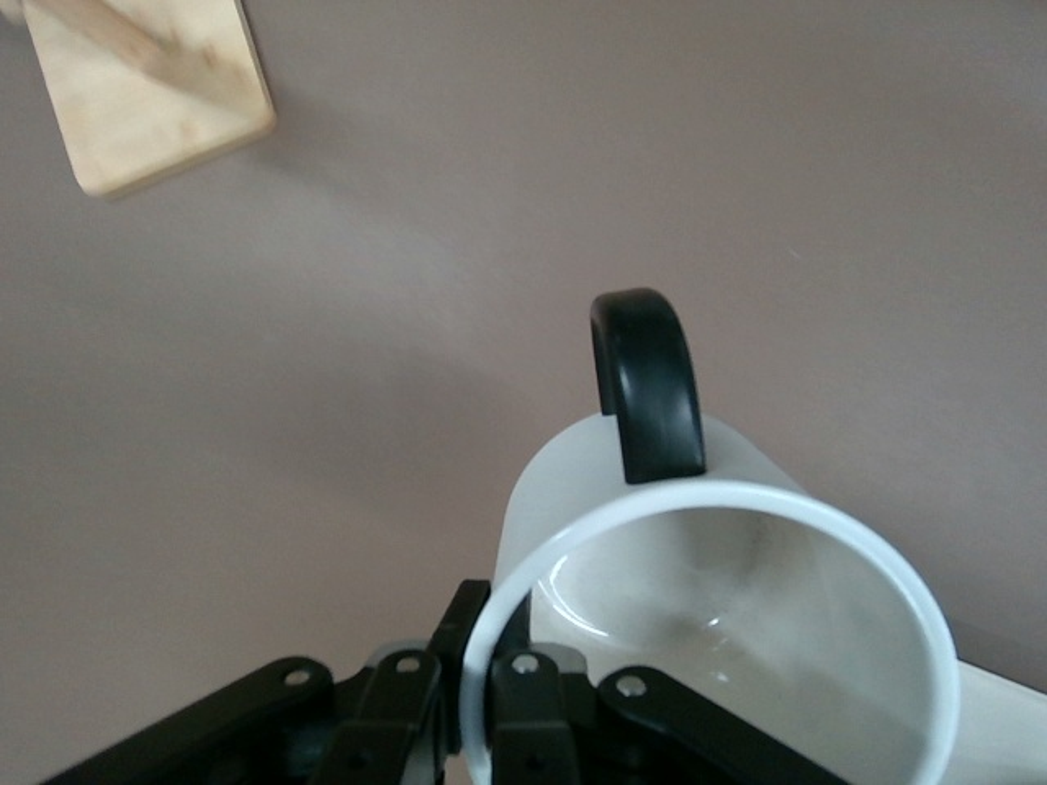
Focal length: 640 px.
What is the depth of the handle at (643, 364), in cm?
13.3
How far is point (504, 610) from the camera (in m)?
0.12
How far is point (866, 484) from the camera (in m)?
0.41
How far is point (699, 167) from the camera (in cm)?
41.7
